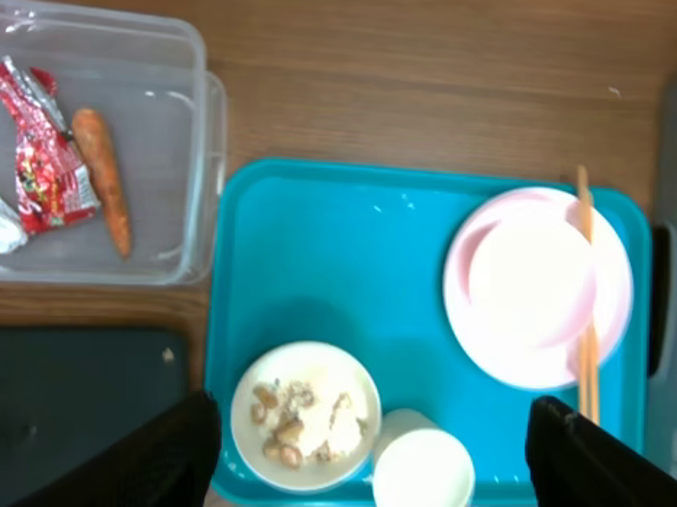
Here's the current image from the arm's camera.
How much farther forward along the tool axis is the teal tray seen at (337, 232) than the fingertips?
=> roughly 32.5 centimetres
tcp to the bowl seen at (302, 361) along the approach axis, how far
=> roughly 26.2 centimetres
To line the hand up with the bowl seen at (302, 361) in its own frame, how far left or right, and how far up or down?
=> left by 6.5 centimetres, down by 20.3 centimetres
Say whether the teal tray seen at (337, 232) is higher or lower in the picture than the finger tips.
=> higher
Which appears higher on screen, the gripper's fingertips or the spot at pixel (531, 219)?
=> the spot at pixel (531, 219)
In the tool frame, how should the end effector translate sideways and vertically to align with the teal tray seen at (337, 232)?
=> left by 3.5 centimetres, down by 10.6 centimetres
